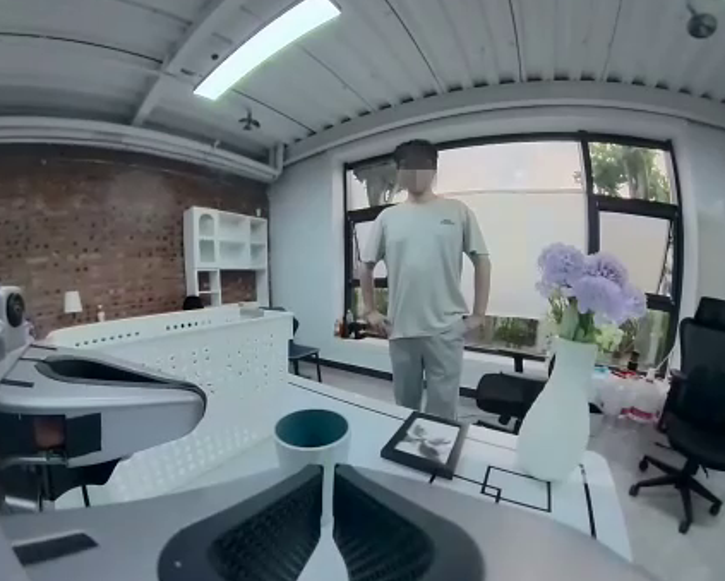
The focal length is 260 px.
**Question:** Judge whether the spot at pixel [338, 280] lies more than 200 cm away from the camera. Write 1 for yes and 0 for no.
**Answer:** 1

**Question:** Relative to the camera, is the spot at pixel [547, 216] nearer than the spot at pixel [331, 335]? Write 1 for yes and 0 for no.
**Answer:** 1

**Question:** At what distance from the camera does the spot at pixel [185, 233] appear? Measure in centimeters.
**Answer:** roughly 248 cm

**Question:** Depth estimate for the spot at pixel [177, 456], please. Measure in centimeters.
**Answer:** roughly 23 cm

**Question:** The spot at pixel [268, 384] is how far from the camera? Measure in centimeters.
**Answer:** roughly 36 cm

